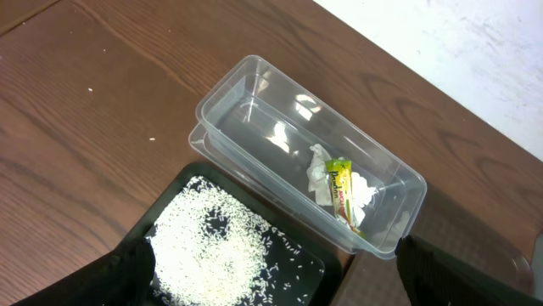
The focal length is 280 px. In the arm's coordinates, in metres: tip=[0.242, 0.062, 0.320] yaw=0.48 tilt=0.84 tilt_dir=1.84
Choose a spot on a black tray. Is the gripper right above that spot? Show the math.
Black tray: at (325, 280)
Going straight down, the gripper lands at: (218, 255)
Gap right in the picture ≈ 0.160 m
Gap up in the picture ≈ -0.033 m
Picture right, in the arm's axes = (cos(yaw), sin(yaw)) = (cos(0.48), sin(0.48)) = (0.887, 0.462)
Picture up, in the arm's axes = (-sin(yaw), cos(yaw)) = (-0.462, 0.887)
Move = gap right × picture right + gap up × picture up = 0.160 × (0.887, 0.462) + (-0.033) × (-0.462, 0.887) = (0.157, 0.045) m
Target = tip + move = (0.242, 0.062) + (0.157, 0.045) = (0.399, 0.107) m
Length of the move = √(0.157² + 0.045²) = 0.163 m
Lined up (within 0.02 m)? 0.163 ≥ 0.02, so no
